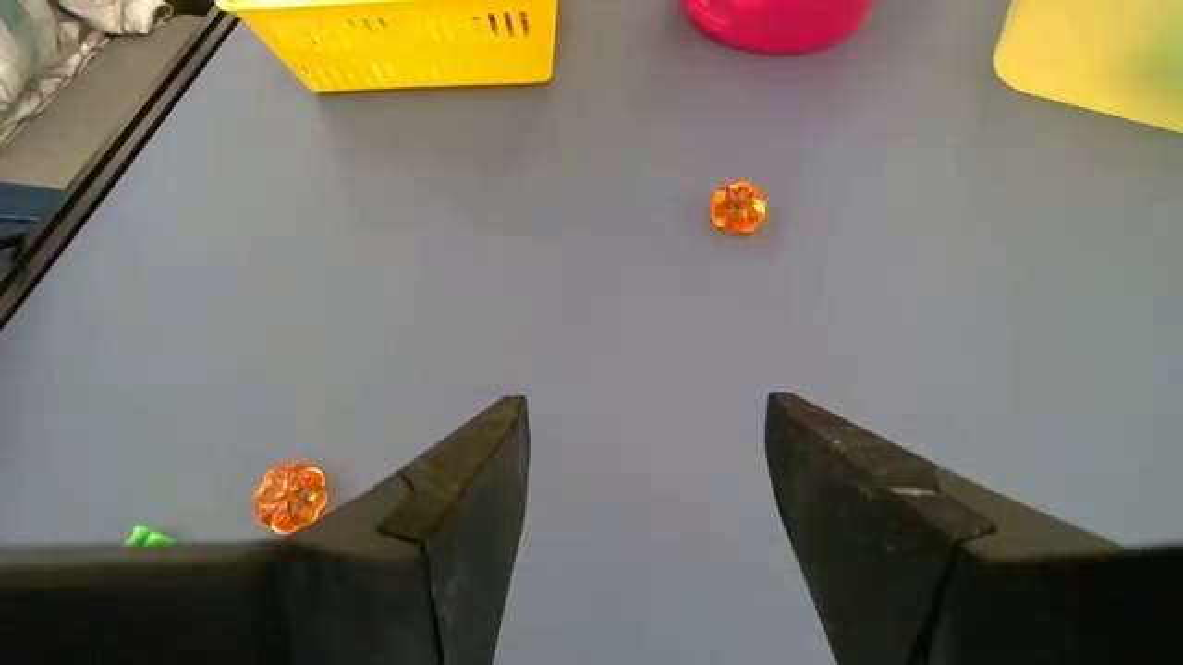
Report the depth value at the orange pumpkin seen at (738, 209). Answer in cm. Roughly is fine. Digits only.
25
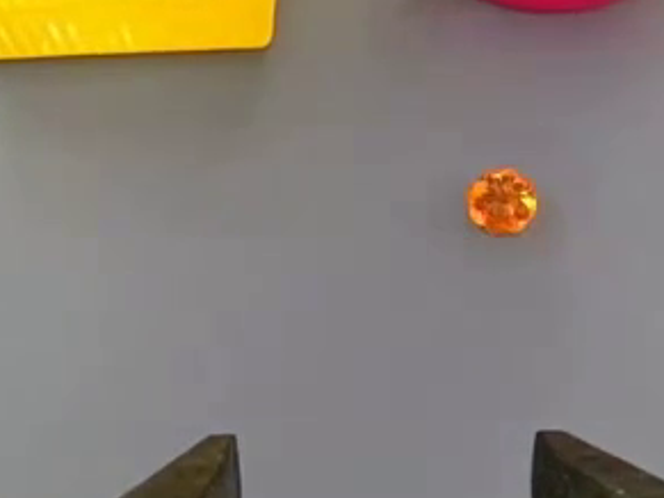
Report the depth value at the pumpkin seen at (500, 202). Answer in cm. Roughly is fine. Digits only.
25
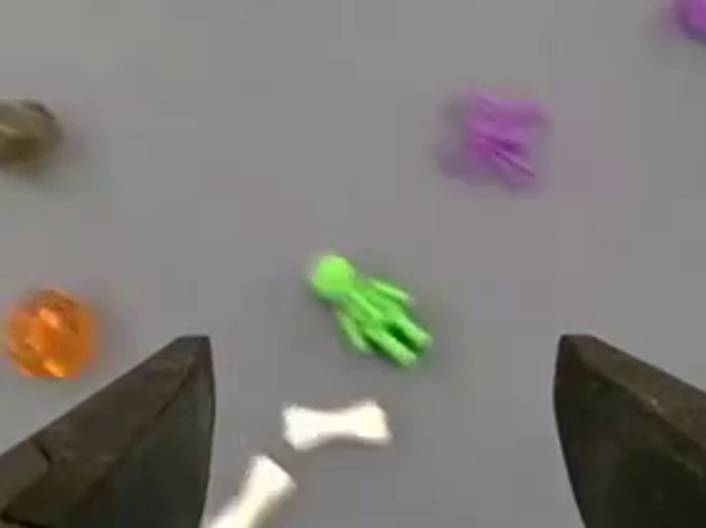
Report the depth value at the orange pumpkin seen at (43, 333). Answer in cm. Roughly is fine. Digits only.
21
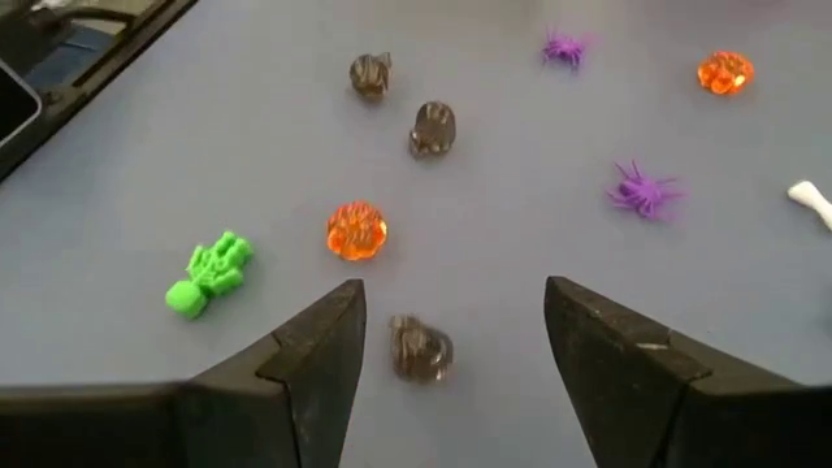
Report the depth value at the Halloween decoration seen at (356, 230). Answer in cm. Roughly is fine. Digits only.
16
